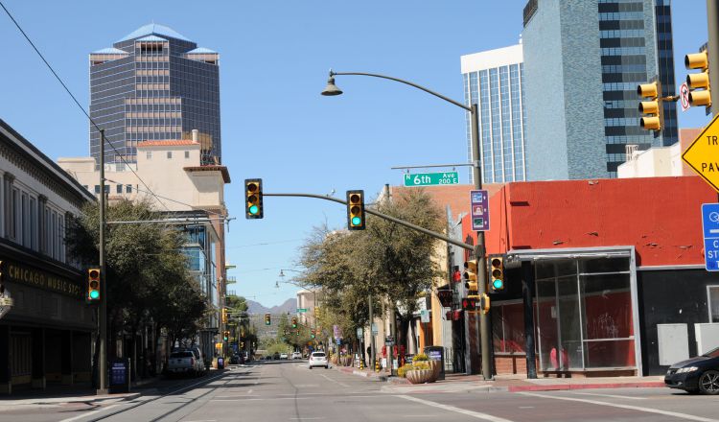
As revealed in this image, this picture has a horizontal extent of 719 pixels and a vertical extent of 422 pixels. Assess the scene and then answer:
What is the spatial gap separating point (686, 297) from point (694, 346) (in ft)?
5.58

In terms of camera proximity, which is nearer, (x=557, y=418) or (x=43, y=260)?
(x=557, y=418)

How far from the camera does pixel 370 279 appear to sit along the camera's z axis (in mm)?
46844

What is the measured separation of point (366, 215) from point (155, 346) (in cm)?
2783

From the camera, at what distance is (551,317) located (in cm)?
3584

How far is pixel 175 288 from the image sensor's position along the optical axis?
59.8 meters

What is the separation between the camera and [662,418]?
18.7 metres

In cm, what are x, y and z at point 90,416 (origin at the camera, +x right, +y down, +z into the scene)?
(-723, 553, 2636)

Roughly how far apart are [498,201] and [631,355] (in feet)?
24.1

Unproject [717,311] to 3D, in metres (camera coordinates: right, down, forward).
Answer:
(12.40, 3.47, 33.97)

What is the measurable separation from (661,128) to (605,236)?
20.1 meters

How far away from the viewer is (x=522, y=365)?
129 feet

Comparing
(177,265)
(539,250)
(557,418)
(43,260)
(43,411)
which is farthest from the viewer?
(177,265)

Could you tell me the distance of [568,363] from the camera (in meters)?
35.2

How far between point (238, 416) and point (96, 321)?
33845 millimetres

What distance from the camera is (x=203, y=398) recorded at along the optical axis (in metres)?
34.0

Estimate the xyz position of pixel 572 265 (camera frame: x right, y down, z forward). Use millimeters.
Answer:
(7651, 1943, 35188)

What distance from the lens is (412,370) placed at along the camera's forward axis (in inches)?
1483

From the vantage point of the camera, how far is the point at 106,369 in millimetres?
39062

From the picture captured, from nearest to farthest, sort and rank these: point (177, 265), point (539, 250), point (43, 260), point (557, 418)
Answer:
1. point (557, 418)
2. point (539, 250)
3. point (43, 260)
4. point (177, 265)

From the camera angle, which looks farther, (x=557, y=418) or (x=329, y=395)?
(x=329, y=395)

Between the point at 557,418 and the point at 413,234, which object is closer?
the point at 557,418

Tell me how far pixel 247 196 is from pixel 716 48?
16.8 meters
